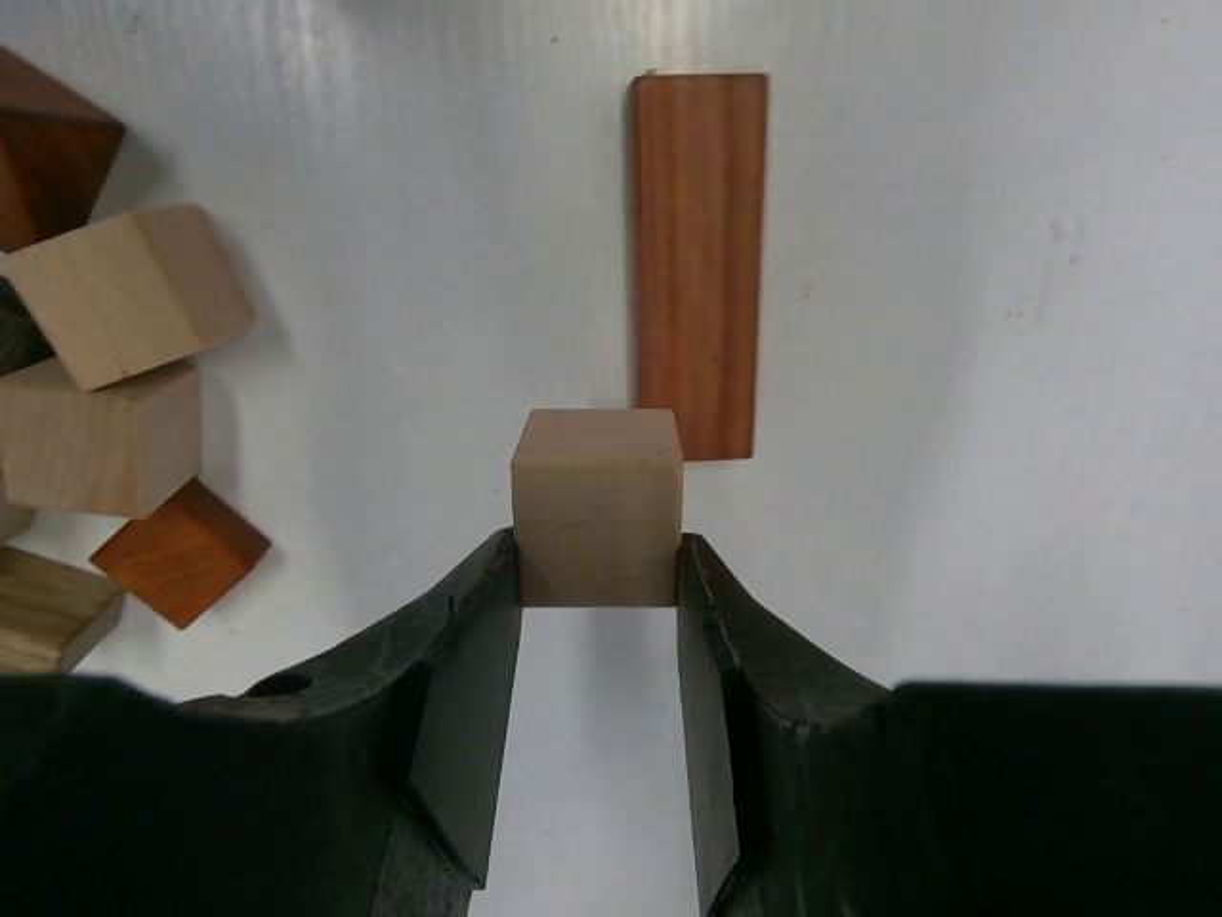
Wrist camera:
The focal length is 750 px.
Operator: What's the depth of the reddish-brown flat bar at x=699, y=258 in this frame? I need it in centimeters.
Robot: 17.2 cm
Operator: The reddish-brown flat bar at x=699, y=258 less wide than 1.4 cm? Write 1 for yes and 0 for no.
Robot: 0
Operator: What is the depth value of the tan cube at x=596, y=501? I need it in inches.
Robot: 5.1 in
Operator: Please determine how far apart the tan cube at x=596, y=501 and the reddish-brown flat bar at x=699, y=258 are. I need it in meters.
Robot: 0.071 m
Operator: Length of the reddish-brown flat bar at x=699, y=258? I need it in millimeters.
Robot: 88 mm
